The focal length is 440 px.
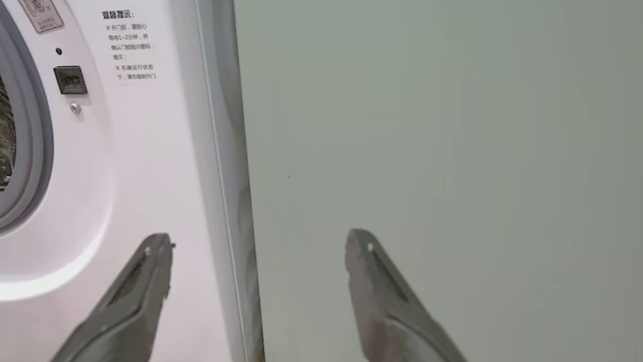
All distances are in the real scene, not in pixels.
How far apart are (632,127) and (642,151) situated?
0.022m

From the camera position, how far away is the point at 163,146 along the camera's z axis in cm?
31.8

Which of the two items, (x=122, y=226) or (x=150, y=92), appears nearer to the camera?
(x=150, y=92)

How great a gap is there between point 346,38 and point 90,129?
218 millimetres

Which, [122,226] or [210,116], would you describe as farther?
[122,226]

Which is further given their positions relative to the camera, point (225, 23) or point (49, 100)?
point (49, 100)

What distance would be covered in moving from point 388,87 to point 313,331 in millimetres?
260

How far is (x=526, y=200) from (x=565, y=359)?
0.657 feet

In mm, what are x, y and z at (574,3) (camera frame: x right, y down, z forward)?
(145, -103, 269)

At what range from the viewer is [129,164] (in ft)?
1.078

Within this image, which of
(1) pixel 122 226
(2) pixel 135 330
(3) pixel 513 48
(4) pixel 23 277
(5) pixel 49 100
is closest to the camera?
(2) pixel 135 330

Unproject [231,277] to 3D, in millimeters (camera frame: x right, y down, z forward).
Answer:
(-88, 95, 411)

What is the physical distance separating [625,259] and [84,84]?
0.447 meters

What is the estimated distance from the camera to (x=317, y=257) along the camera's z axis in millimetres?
383

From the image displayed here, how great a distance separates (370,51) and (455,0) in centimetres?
5.6

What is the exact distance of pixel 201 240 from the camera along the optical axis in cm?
37.0

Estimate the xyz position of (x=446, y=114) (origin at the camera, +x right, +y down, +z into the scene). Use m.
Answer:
(0.083, -0.044, 0.308)

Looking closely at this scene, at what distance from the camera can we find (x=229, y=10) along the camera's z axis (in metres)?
0.282

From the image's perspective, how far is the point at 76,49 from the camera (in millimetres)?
294

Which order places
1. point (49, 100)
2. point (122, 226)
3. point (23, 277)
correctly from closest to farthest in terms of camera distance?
point (49, 100), point (122, 226), point (23, 277)

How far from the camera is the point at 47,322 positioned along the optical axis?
455 mm

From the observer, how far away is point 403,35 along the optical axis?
27.8 centimetres

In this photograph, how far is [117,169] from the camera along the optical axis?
0.333 m
